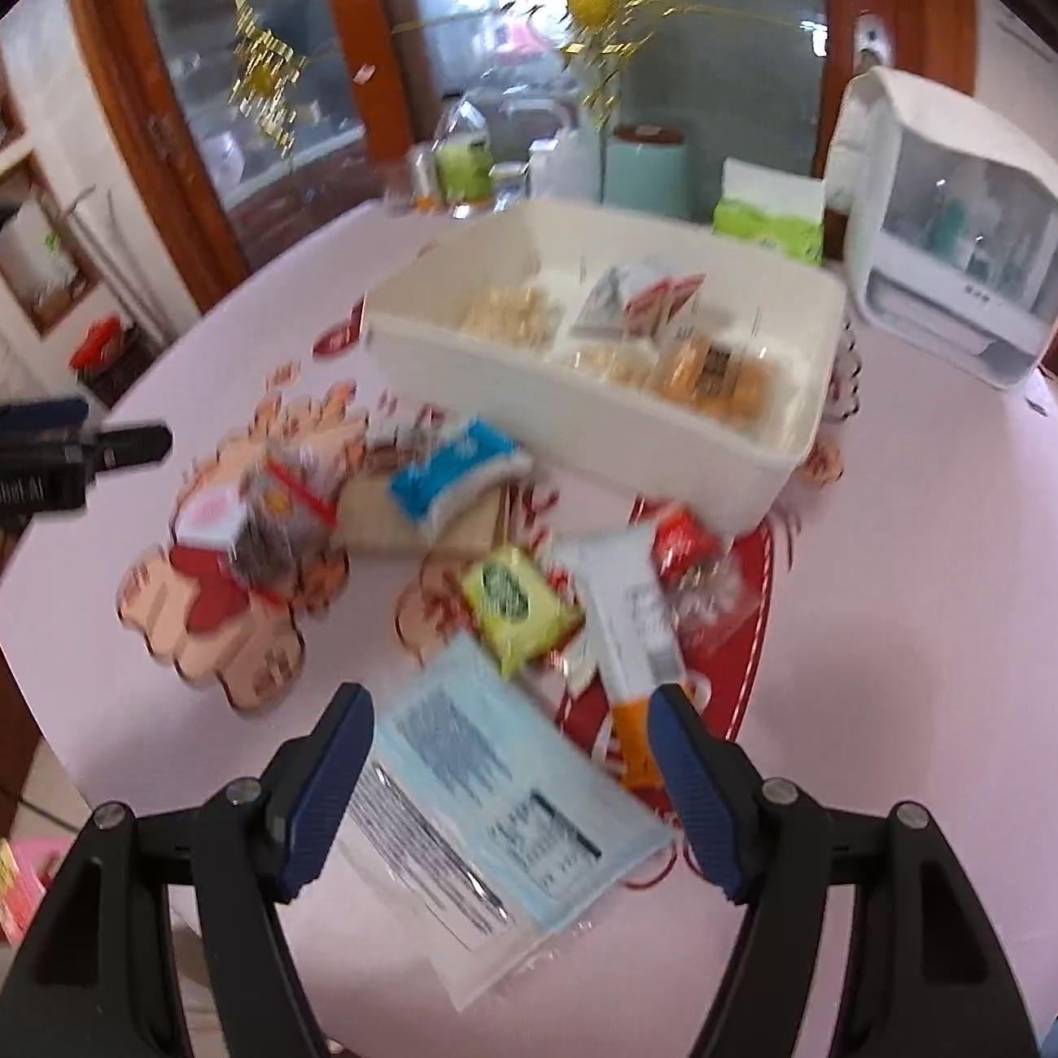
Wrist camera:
Work out whether the yellow-green packet near column 523, row 618 or the pale blue packet near column 546, row 828 is the more distant one.
[a] the yellow-green packet
[b] the pale blue packet
Answer:
[a] the yellow-green packet
how wide the yellow-green packet near column 523, row 618 is?
[a] 2 cm
[b] 4 cm
Answer:
[b] 4 cm
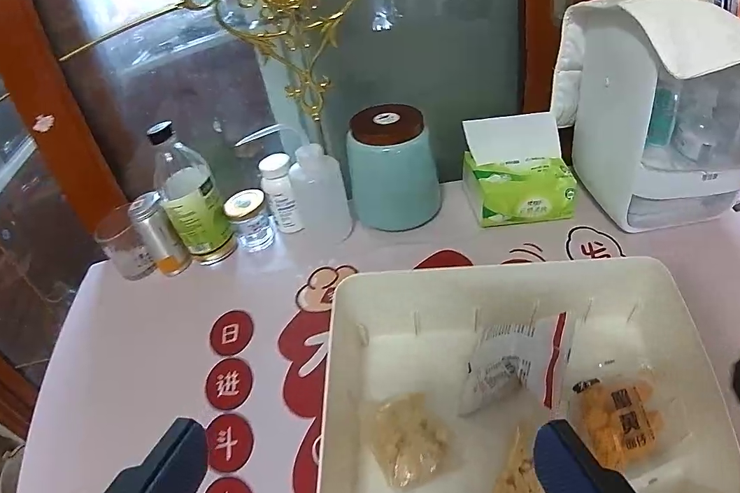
how wide the teal canister is?
[a] 5 cm
[b] 3 cm
[c] 2 cm
[d] 10 cm
Answer:
[d] 10 cm
